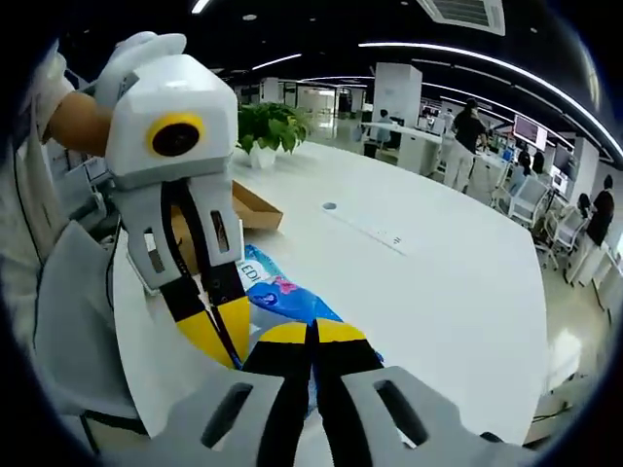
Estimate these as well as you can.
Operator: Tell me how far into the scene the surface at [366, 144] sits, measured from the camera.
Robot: 149.2 inches
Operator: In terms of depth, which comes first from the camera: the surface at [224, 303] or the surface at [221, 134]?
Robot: the surface at [221, 134]
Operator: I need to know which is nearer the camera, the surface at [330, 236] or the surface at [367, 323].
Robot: the surface at [367, 323]
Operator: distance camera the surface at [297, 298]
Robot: 5.5 inches
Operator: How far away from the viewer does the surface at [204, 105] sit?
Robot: 2.6 inches
